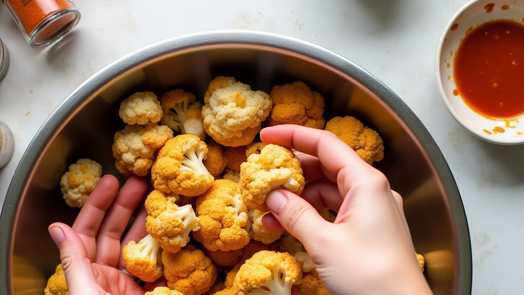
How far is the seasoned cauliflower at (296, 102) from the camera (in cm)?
63.3
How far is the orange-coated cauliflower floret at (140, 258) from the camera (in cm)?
64.5
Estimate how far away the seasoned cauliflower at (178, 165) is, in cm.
63.0
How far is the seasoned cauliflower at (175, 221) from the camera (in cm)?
62.6
